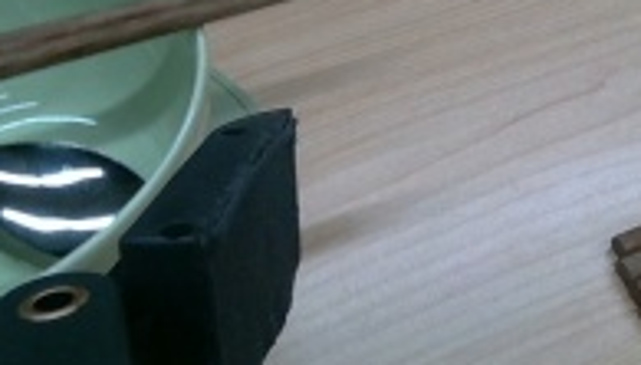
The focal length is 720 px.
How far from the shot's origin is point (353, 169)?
23.8cm

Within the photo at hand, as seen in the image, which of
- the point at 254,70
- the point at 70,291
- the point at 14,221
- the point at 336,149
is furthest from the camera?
the point at 254,70

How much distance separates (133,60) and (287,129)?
0.447ft

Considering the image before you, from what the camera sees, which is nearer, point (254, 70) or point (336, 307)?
point (336, 307)

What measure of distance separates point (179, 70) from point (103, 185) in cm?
3.7

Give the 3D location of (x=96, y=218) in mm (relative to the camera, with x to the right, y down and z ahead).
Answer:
(-57, 9, 196)

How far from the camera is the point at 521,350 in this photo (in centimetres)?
20.1

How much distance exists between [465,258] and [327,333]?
4.7 centimetres

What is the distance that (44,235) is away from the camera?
0.193m

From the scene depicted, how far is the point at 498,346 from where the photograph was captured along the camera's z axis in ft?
0.662

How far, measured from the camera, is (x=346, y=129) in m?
0.247

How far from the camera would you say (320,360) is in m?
0.203

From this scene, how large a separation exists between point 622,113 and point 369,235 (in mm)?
104

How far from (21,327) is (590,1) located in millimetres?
264

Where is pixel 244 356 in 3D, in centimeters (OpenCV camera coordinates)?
(-0.8, 1.9, 8.1)

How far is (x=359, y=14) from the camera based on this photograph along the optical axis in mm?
278

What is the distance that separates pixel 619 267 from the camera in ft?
0.686

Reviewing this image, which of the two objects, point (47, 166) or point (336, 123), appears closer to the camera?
point (47, 166)

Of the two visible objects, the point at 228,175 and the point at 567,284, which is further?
the point at 567,284

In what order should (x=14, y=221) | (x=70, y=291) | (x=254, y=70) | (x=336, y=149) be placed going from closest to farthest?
(x=70, y=291), (x=14, y=221), (x=336, y=149), (x=254, y=70)

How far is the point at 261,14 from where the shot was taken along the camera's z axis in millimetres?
280

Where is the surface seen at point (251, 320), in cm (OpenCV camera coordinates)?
(-0.7, 1.5, 8.3)

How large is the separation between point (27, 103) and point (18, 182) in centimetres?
4.3
